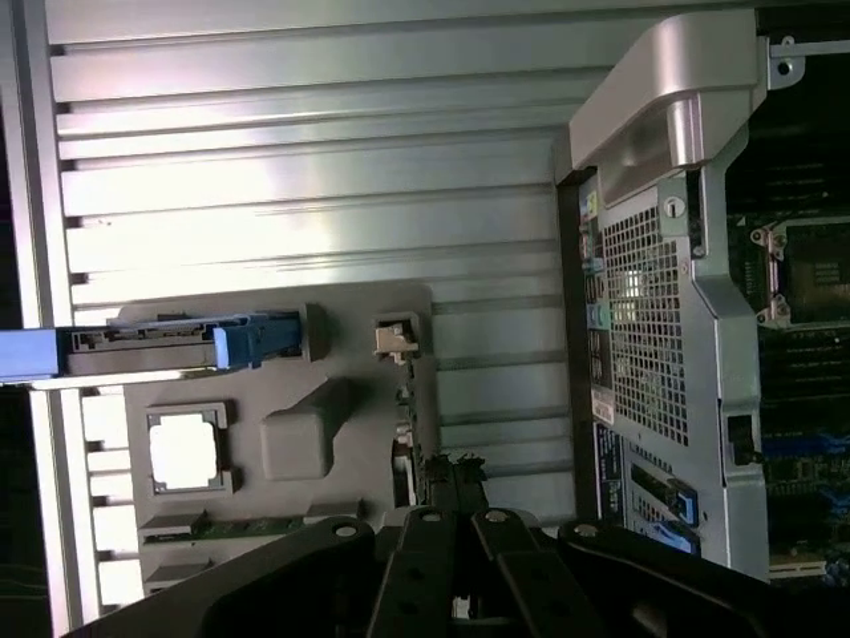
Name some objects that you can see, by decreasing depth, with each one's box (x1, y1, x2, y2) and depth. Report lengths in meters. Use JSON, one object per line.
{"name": "beige metal connector part", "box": [375, 323, 420, 366], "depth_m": 0.245}
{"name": "silver computer case", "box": [554, 11, 770, 580], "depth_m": 0.244}

